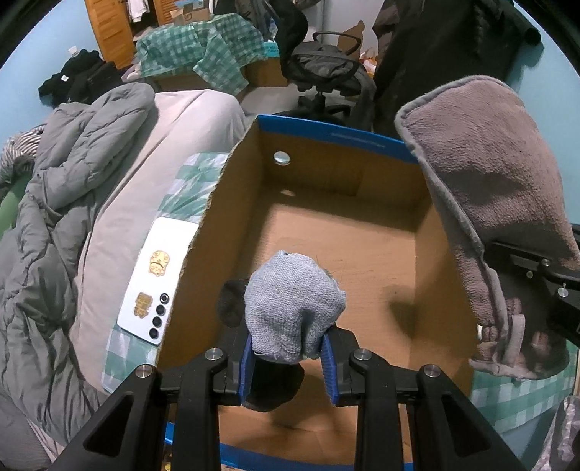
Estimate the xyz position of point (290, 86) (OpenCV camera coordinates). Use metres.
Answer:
(0.013, -1.262, 1.708)

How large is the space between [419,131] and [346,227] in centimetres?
17.4

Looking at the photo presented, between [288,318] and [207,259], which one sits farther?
[207,259]

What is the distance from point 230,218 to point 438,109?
199mm

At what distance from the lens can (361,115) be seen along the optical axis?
1086mm

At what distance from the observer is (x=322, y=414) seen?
0.189 m

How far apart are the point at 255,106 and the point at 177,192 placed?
5.051 ft

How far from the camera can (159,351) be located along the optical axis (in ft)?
0.391

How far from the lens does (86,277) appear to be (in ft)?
1.625

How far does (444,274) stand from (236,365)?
0.213 metres

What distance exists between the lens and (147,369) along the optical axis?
0.061 meters

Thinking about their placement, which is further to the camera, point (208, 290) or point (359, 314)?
point (359, 314)

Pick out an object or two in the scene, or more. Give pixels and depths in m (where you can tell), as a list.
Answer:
- grey duvet (58, 206)
- towel (494, 190)
- white phone (157, 275): 0.252 m
- open cardboard box (368, 248): 0.278 m

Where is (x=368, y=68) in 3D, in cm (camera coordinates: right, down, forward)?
(62.1, -133.4, 145.2)

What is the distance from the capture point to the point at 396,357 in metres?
0.217

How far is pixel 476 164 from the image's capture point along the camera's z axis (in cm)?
10.3

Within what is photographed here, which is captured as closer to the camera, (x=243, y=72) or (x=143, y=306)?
(x=143, y=306)

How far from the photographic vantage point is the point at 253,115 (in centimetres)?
150.0
